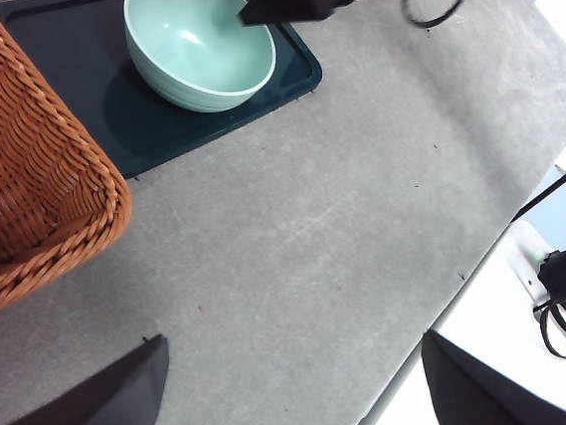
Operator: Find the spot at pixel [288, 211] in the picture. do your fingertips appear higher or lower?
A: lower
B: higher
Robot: A
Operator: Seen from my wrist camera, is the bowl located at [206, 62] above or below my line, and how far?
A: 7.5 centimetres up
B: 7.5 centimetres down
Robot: A
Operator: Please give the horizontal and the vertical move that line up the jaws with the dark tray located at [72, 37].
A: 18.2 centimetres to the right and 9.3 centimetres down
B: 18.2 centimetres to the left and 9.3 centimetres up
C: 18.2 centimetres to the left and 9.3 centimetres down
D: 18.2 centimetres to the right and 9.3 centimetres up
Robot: B
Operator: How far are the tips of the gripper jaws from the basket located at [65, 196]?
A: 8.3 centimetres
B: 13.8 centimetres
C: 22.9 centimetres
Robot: C
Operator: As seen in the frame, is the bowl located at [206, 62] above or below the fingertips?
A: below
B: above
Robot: B
